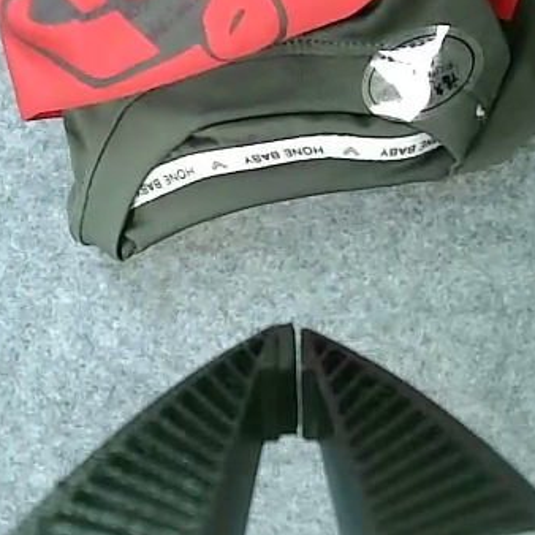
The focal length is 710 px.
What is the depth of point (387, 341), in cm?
26.3
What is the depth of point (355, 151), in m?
0.224
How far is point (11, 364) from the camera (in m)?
0.294
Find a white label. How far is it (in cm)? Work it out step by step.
Position in the image: (187, 170)
Endpoints: (141, 184), (423, 134)
Size in the image = sqrt((423 - 141)^2 + (184 - 134)^2) = 286 px
Actual size ≈ 9.6 cm
Distance = focal length * actual size / size in the image = 710 * 9.6 / 286 = 23.8 cm
